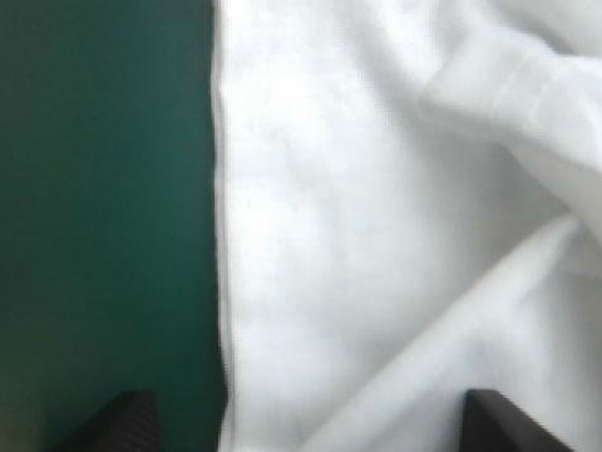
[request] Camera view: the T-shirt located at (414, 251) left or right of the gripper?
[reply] Right
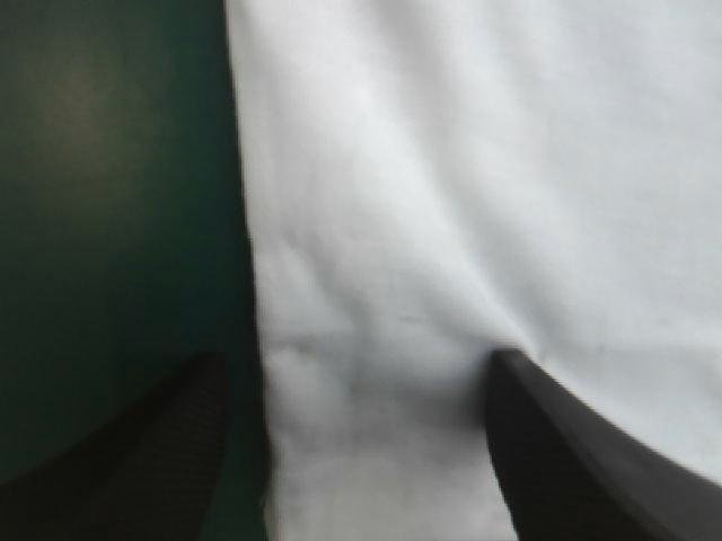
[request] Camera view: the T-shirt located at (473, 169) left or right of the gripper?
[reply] Right
